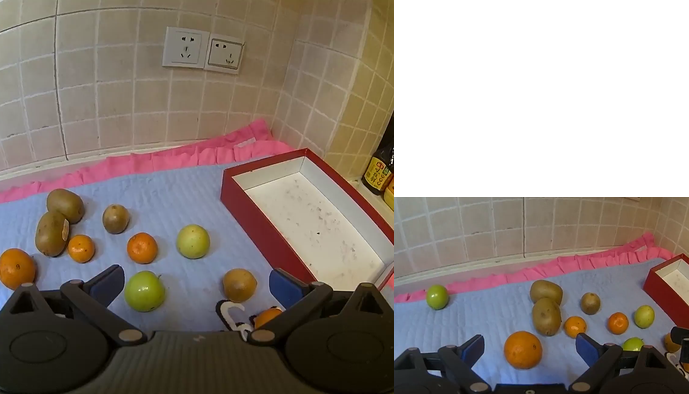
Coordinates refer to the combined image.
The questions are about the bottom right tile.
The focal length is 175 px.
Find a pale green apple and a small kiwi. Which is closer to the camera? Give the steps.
Pale green apple: at (644, 316), depth ≈ 29.4 cm
Small kiwi: at (590, 303), depth ≈ 32.8 cm
Depths: 29.4 < 32.8
Answer: pale green apple
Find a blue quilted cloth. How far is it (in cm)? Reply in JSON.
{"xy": [487, 313], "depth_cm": 33.6}
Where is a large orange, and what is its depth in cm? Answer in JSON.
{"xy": [523, 350], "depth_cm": 23.3}
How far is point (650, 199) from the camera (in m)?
0.426
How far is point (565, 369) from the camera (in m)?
0.252
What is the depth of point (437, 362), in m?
0.084
